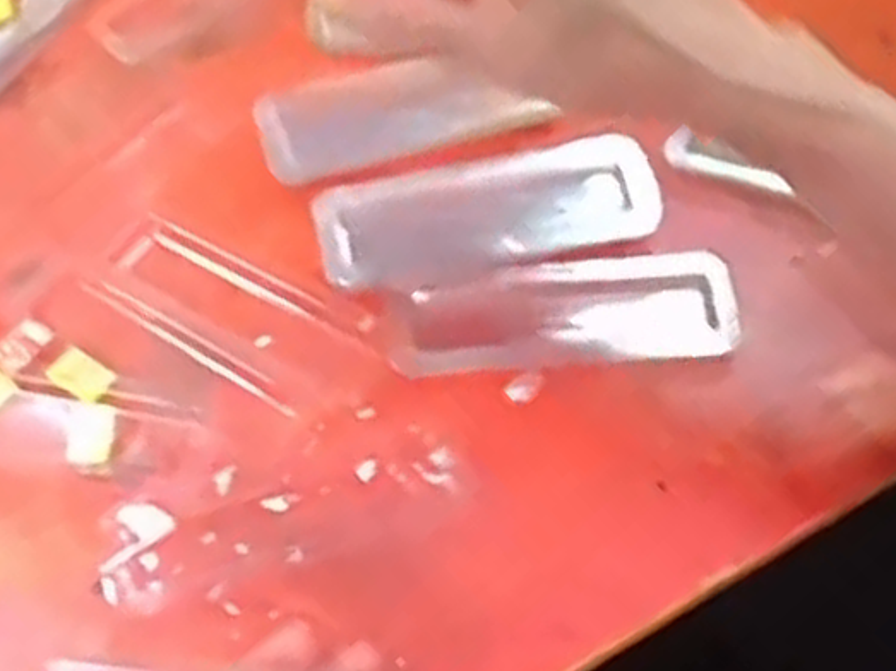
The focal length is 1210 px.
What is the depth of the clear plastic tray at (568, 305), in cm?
48.9
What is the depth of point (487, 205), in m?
0.50
